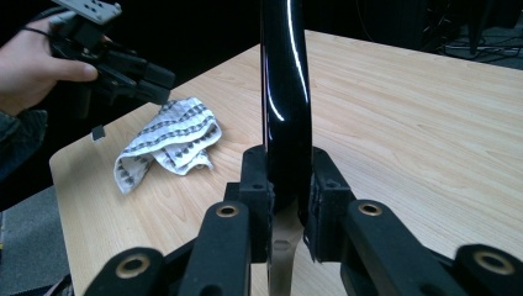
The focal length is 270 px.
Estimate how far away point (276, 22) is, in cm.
7.9
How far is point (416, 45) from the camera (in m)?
1.429
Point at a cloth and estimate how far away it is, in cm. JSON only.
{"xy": [181, 131], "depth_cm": 37.6}
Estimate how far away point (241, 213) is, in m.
0.068
